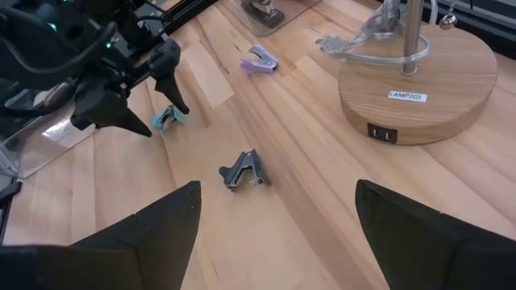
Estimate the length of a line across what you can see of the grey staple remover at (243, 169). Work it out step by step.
Actual span ≈ 4.7 cm
Endpoints: (222, 177), (261, 164)
Span in pixels = √((261 − 222)² + (177 − 164)²) = 41 px
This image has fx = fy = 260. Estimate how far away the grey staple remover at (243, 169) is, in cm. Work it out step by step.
Distance = focal length × actual span / span in pixels = 260 × 4.7 / 41 = 29.8 cm
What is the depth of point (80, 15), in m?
0.260
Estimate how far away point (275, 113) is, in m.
0.352
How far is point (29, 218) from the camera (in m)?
0.448
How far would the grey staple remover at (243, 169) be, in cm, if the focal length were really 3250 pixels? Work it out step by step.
Distance = focal length × actual span / span in pixels = 3250 × 4.7 / 41 = 372.6 cm
